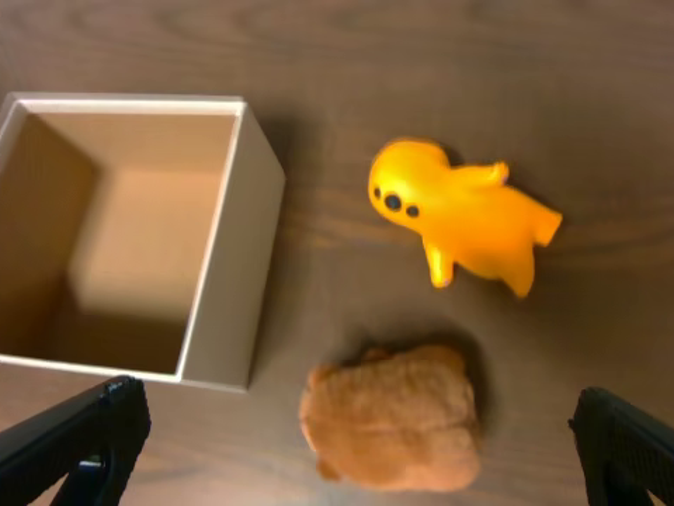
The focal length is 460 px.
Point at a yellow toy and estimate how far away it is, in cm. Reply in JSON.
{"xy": [480, 224], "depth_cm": 29.9}
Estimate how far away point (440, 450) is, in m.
0.24
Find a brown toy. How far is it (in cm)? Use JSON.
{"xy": [386, 412], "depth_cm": 24.3}
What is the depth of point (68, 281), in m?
0.39
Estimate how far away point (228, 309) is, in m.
0.30
